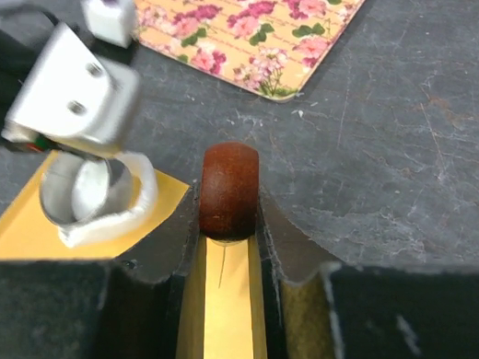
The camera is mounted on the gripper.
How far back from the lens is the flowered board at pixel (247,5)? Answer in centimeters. 50.3 centimeters
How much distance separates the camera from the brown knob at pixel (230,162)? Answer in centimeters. 10.2 centimeters
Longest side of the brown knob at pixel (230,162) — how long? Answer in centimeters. 2.6 centimeters
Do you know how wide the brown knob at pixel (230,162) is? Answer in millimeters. 15 millimeters
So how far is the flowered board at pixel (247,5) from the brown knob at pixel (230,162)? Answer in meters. 0.440 meters
